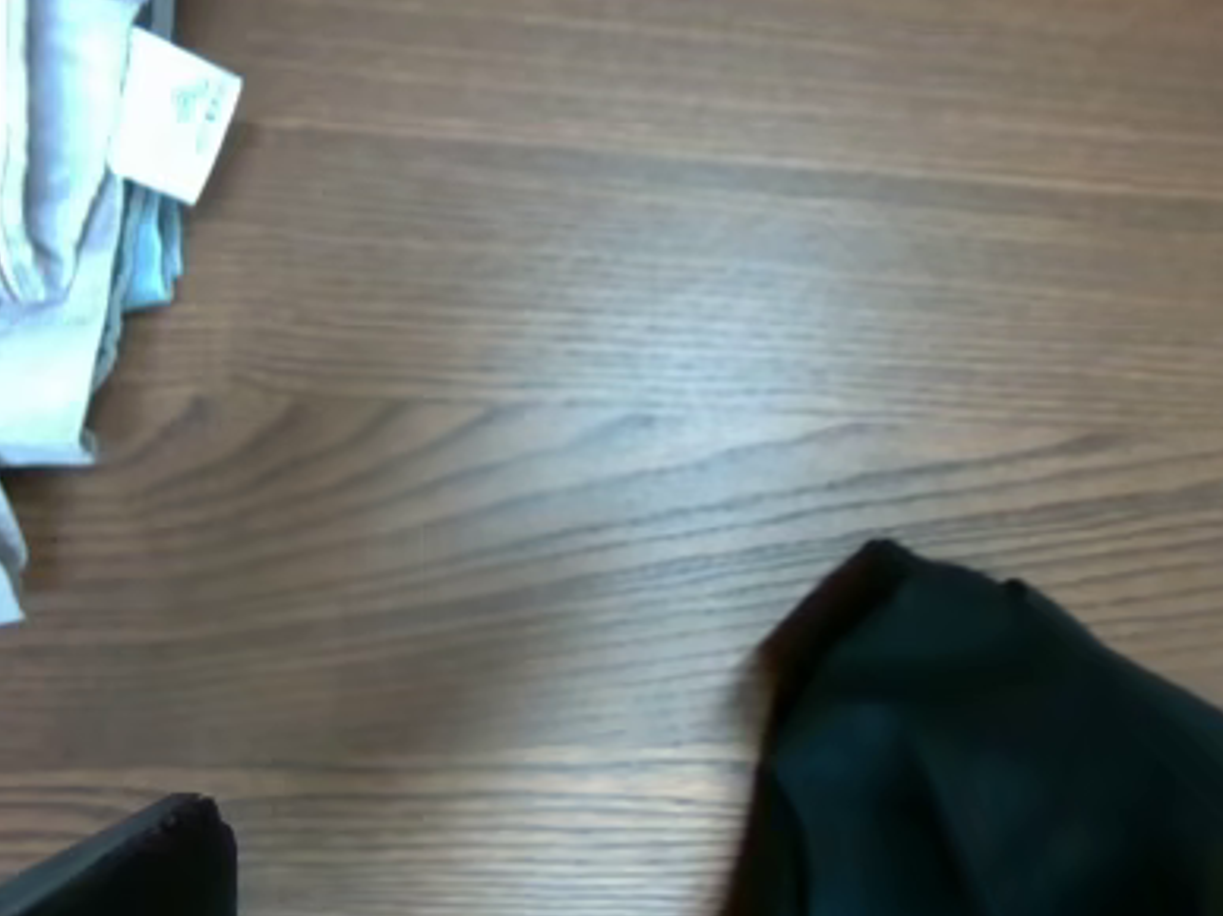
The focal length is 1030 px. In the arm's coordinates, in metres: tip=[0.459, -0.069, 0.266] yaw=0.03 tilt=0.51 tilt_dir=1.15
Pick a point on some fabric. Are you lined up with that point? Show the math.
Fabric: at (1003, 791)
Where the gripper would land: (542, 586)
Gap right in the image ≈ 0.148 m
Gap up in the image ≈ -0.065 m
Image right, in the arm's axes = (cos(yaw), sin(yaw)) = (cos(0.03), sin(0.03)) = (1.000, 0.030)
Image up, in the arm's axes = (-sin(yaw), cos(yaw)) = (-0.030, 1.000)
Move = gap right × image right + gap up × image up = 0.148 × (1.000, 0.030) + (-0.065) × (-0.030, 1.000) = (0.150, -0.061) m
New position = tip + move = (0.459, -0.069) + (0.150, -0.061) = (0.609, -0.130) m
Length of the move = √(0.150² + (-0.061)²) = 0.162 m
Lined up (within 0.02 m)? 0.162 ≥ 0.02, so no
